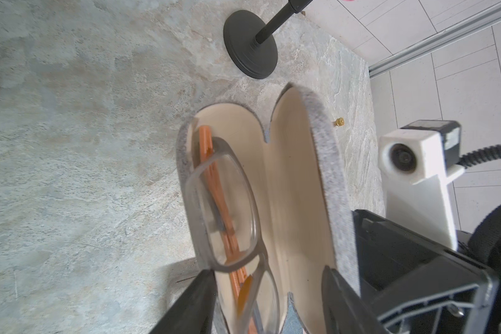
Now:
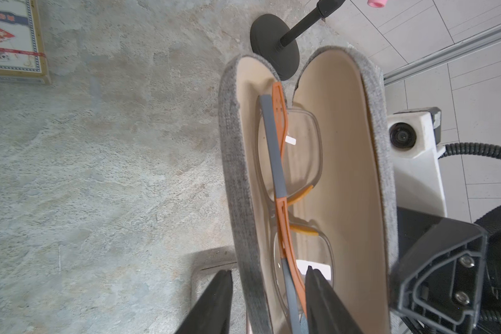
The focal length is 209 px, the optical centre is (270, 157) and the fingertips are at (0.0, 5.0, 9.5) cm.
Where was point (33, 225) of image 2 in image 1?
out of view
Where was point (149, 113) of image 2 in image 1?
[112, 123]
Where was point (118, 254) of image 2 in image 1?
[83, 274]
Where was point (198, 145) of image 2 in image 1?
[169, 153]
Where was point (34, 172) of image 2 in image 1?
out of view
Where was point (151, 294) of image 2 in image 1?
[123, 311]
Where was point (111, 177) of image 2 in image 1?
[72, 193]
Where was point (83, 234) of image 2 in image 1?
[42, 257]
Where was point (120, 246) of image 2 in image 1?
[85, 265]
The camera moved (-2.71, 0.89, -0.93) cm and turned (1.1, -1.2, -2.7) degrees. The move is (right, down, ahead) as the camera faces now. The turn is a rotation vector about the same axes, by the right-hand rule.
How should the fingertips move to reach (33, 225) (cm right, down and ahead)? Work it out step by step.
In image 1: out of view, so can't triangulate
Depth by eye ≈ 18.3 cm
Right of the camera ≈ -20.9 cm
Down from the camera ≈ 5.6 cm
Offset = (right, down, depth) - fingertips = (-20.9, 5.6, 18.3) - (0.0, 5.0, 9.5) = (-20.9, 0.6, 8.8) cm
Between the fingers? no
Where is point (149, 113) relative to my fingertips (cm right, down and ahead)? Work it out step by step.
In image 1: (112, 123)
Lens distortion: small
With the camera's turn undone = (112, 123) rotated by (-1.1, 1.2, 2.7) degrees = (121, 120)
Parallax in x = 121 - 149 = -28 px
Pixels from centre = 121 - 270 = -149 px
Depth = (focal length · move right - pixels from centre · move ahead) / parallax = (209 · (-2.71) - (-149) · (-0.93)) / (-28) = (-566.39 - 138.57) / (-28) = -704.96 / (-28) = 25.2 cm
Right of the camera ≈ -14.6 cm
Down from the camera ≈ -4.9 cm
Offset = (right, down, depth) - fingertips = (-14.6, -4.9, 25.2) - (0.0, 5.0, 9.5) = (-14.6, -9.9, 15.7) cm
Between the fingers? no
